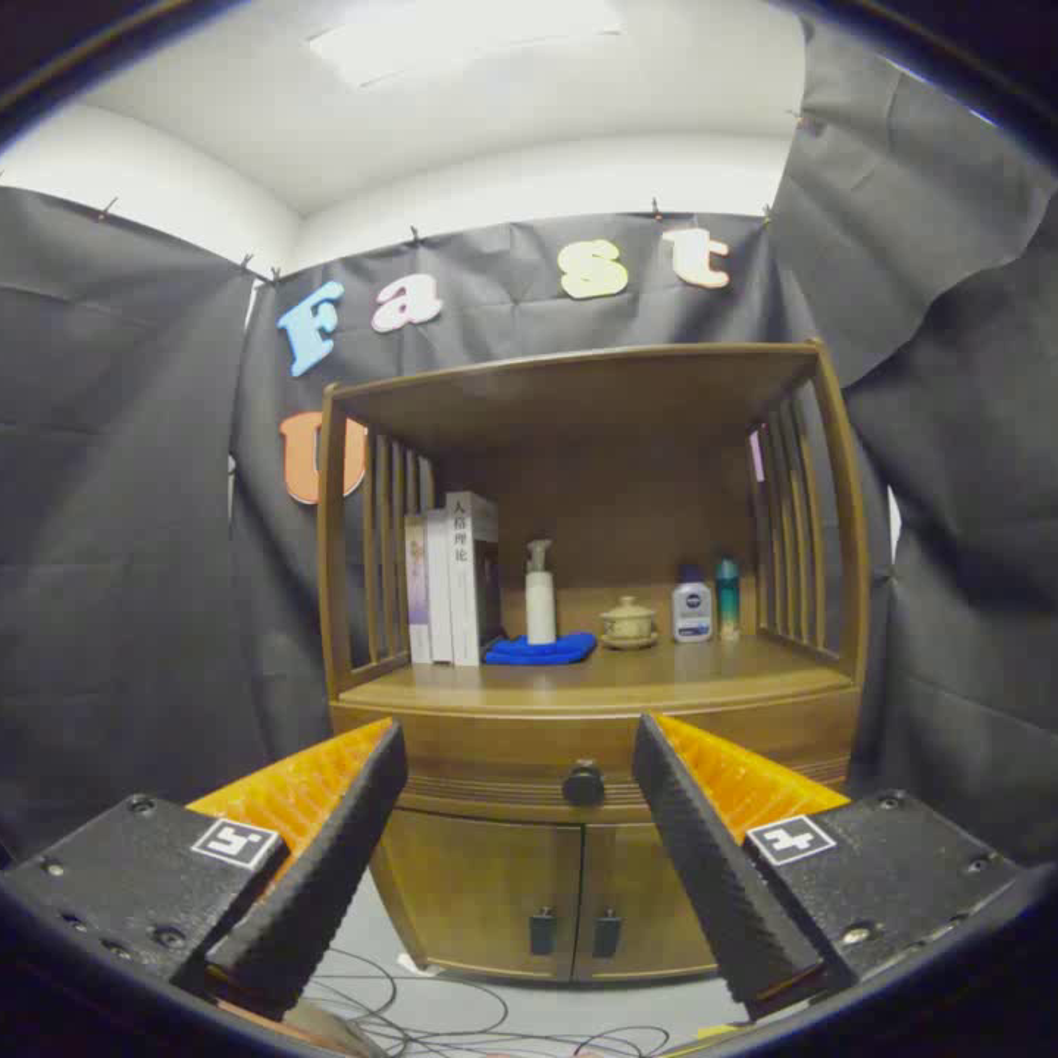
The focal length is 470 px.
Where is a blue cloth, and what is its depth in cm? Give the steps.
Location: (572, 648)
Endpoints: (485, 654), (593, 646)
Span in pixels = √((593 - 485)² + (654 - 646)²) = 108 px
True span ≈ 15.2 cm
Depth = focal length · true span / span in pixels = 470 · 15.2 / 108 = 66.1 cm
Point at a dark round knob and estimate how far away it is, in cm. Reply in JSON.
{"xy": [585, 791], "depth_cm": 37.3}
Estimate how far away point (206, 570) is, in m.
1.050
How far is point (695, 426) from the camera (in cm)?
66.4
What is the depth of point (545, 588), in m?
0.733
